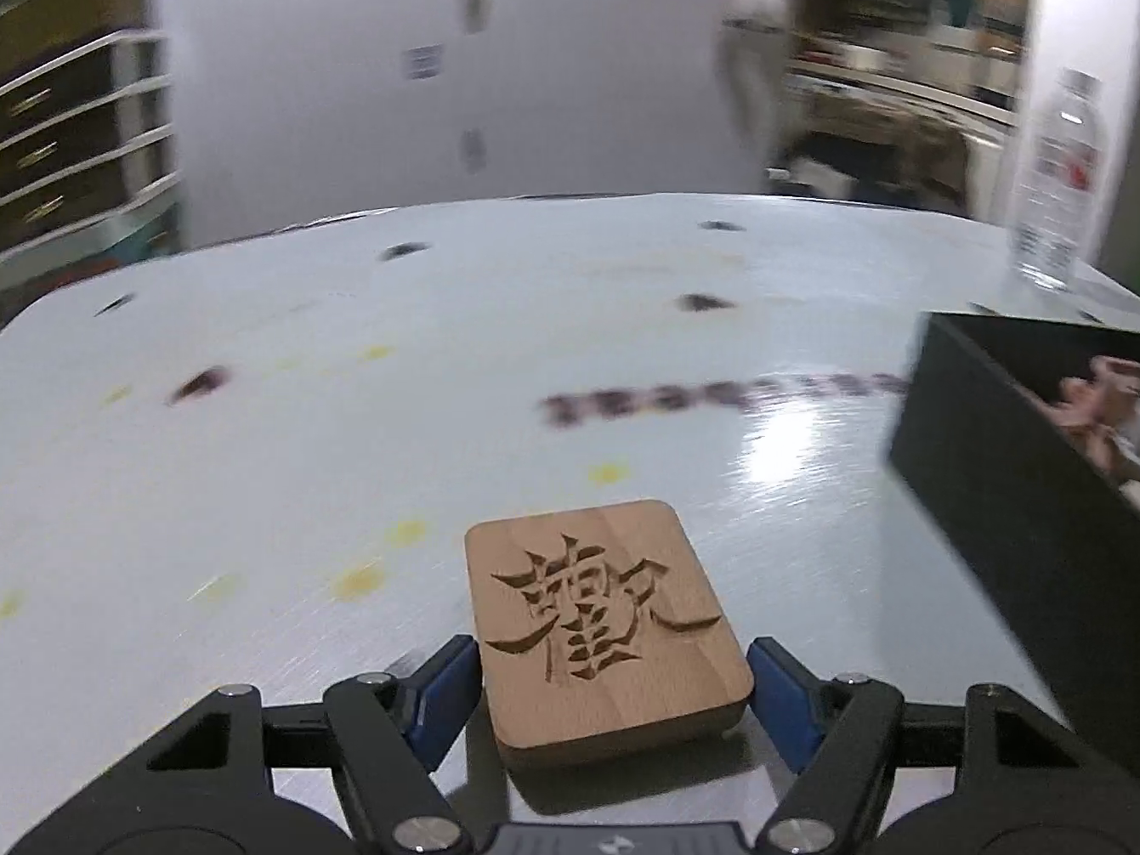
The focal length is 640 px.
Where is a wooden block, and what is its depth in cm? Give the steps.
Pixel: (608, 631)
Edges: (480, 650), (724, 614)
Span in the image = sqrt((724 - 480)^2 + (650 - 614)^2) = 247 px
Real span ≈ 5.6 cm
Distance = focal length * real span / span in the image = 640 * 5.6 / 247 = 14.5 cm
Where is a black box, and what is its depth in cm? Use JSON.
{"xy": [1067, 563], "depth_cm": 15.4}
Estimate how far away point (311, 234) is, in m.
0.457
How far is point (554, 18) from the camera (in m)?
0.832
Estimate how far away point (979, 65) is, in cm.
177.7
